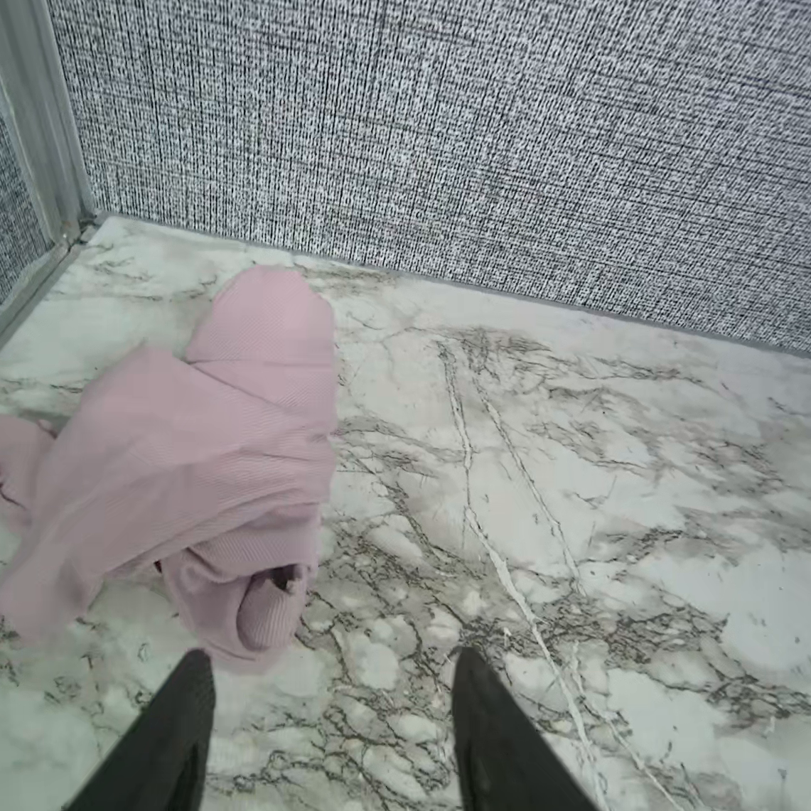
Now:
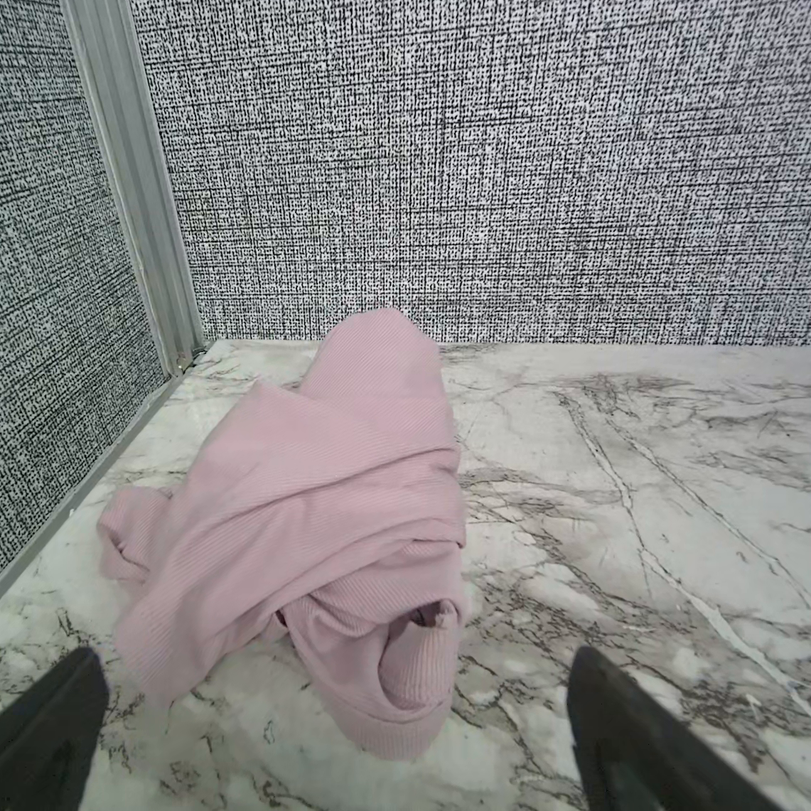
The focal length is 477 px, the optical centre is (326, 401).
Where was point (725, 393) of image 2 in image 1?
[572, 364]
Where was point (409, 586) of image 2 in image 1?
[272, 548]
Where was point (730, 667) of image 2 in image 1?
[500, 606]
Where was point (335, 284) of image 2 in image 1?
[246, 176]
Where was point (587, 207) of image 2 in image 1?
[507, 153]
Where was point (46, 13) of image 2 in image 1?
out of view
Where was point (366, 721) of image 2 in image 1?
[223, 653]
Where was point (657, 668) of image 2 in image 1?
[451, 606]
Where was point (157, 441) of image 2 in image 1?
[37, 345]
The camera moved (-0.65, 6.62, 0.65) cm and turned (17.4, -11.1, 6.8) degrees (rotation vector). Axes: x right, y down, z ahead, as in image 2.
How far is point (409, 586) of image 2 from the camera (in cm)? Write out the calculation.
Match in image 1: (272, 548)
Lens distortion: small, but non-square pixels can throw off triangulation
Estimated depth: about 20.6 cm
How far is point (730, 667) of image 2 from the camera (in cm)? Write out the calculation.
Match in image 1: (500, 606)
Lens distortion: small, but non-square pixels can throw off triangulation
Estimated depth: about 20.5 cm
